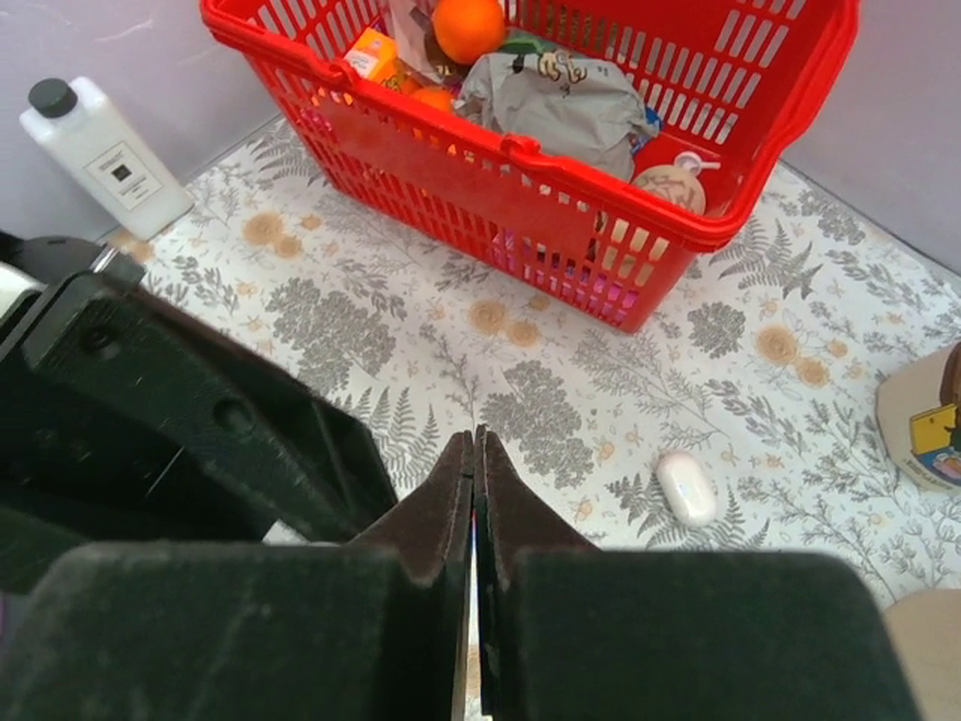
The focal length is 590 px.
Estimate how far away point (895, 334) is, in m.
0.580
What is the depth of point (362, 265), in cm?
64.2
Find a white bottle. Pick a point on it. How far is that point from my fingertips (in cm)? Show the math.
Where the fingertips would meet: pixel (475, 443), depth ≈ 14.9 cm
White bottle: pixel (93, 147), depth ≈ 55.1 cm
Ahead = object depth - fingertip depth = 55.1 - 14.9 = 40.2 cm
Right of the fingertips ≈ -36.5 cm
Down from the fingertips ≈ -22.6 cm
Total distance = √(ahead² + right² + down²) = √(40.2² + (-36.5)² + (-22.6)²) = 58.8 cm
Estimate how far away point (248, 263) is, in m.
0.651
